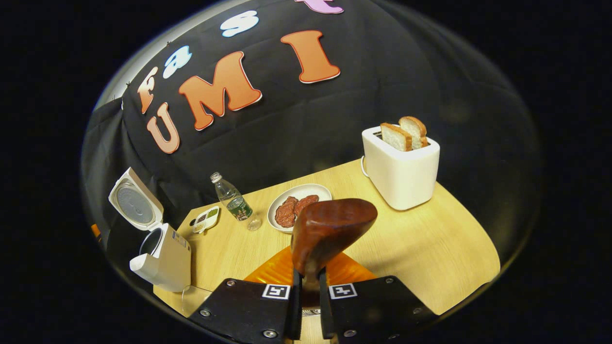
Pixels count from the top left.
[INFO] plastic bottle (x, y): (x=232, y=200)
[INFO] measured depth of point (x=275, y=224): 394 mm
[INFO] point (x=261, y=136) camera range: 607 mm
